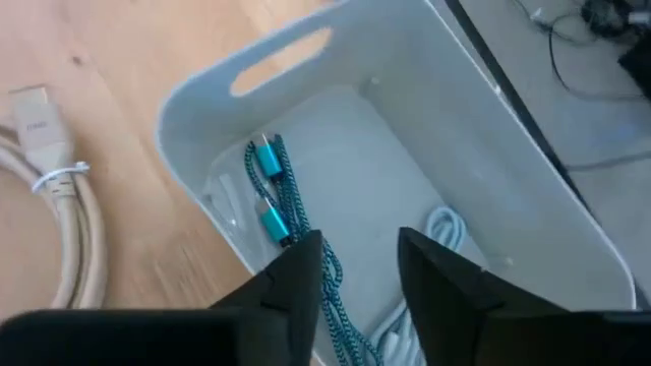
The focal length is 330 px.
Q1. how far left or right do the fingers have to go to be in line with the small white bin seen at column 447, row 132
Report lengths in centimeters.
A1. 6.0 centimeters to the right.

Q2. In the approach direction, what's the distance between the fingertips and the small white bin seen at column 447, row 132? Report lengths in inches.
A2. 3.8 inches.

